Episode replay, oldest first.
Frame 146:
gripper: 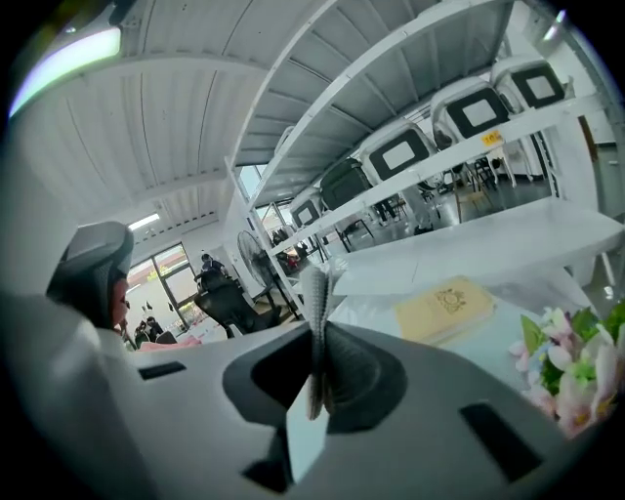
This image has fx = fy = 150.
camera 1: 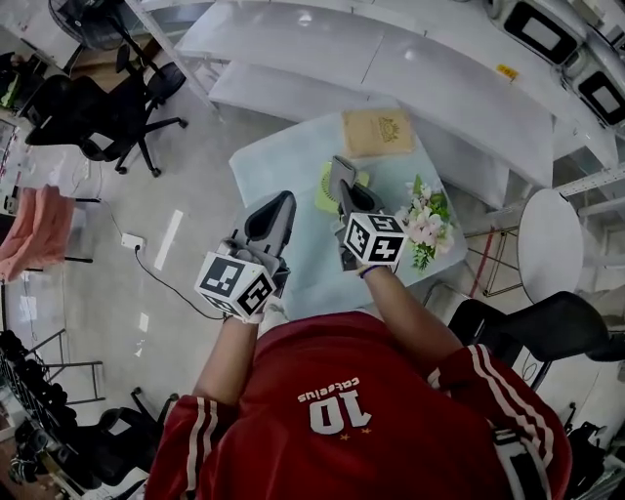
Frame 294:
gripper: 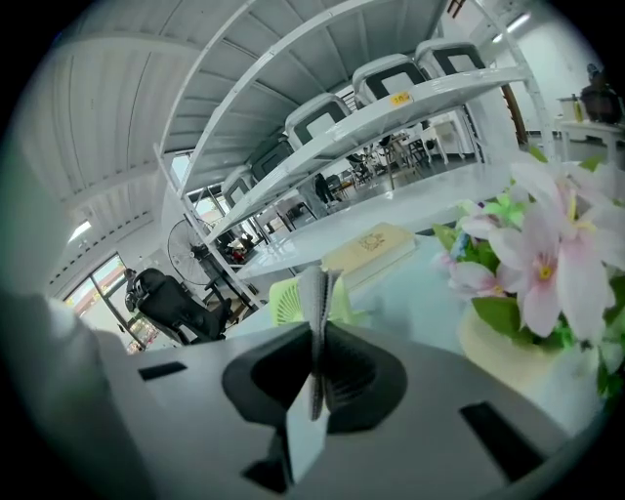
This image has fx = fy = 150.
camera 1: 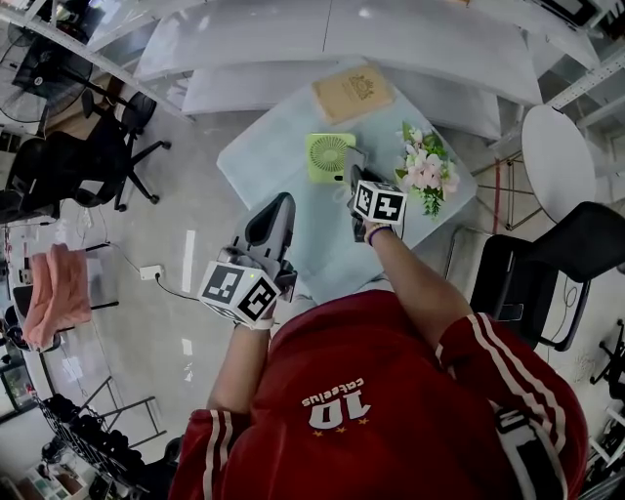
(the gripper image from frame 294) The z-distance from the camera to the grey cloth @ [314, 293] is 4 in.
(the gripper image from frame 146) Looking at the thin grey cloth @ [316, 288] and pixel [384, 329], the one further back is pixel [384, 329].
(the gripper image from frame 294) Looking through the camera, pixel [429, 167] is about 95 in away.
